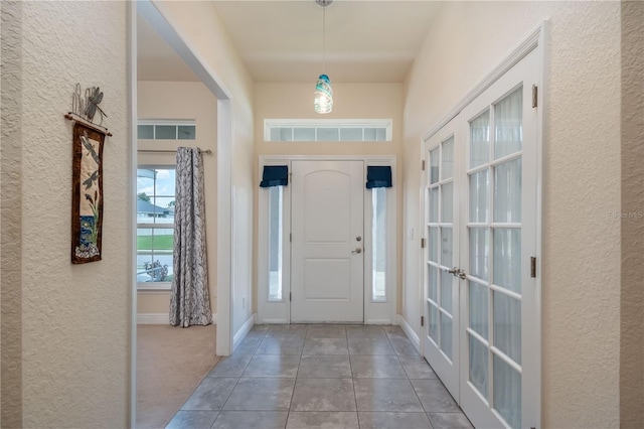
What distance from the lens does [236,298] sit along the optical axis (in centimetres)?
301

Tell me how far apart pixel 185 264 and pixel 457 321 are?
295cm

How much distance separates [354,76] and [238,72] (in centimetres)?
132

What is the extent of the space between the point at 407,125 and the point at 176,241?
3.02 m

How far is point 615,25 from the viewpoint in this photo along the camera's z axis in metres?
0.93

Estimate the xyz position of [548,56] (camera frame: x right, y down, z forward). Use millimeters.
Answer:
(925, -642, 1229)

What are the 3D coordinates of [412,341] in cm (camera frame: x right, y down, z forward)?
(92, 130, 308)

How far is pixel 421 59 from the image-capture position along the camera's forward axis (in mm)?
2939

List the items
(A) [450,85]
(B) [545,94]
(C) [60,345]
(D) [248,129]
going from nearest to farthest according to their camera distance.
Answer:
(C) [60,345]
(B) [545,94]
(A) [450,85]
(D) [248,129]

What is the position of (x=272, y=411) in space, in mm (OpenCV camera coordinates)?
(-328, 1294, 1982)

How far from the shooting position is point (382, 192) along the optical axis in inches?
146

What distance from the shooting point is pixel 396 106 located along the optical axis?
12.2 feet

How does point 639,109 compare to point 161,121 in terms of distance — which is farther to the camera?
point 161,121

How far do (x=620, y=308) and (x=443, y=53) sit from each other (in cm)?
212

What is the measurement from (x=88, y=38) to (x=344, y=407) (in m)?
2.36

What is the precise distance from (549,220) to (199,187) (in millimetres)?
3393

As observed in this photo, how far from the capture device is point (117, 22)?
4.03 feet

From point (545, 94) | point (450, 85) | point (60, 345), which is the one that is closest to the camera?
point (60, 345)

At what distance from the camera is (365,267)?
12.1 feet

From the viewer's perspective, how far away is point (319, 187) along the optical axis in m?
3.68

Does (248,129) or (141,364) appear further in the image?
(248,129)

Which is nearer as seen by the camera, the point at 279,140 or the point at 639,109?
the point at 639,109

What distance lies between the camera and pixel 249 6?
2.41 meters
